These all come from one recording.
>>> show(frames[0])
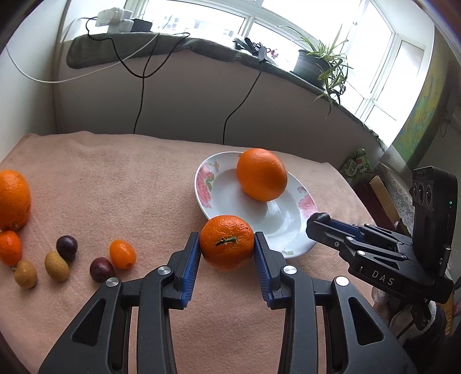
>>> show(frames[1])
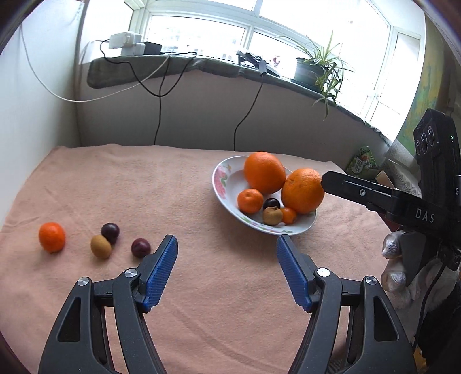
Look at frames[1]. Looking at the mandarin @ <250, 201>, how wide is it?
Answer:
I'd estimate 3.8 cm.
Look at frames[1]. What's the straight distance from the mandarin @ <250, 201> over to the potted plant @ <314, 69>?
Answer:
I get 55.1 cm.
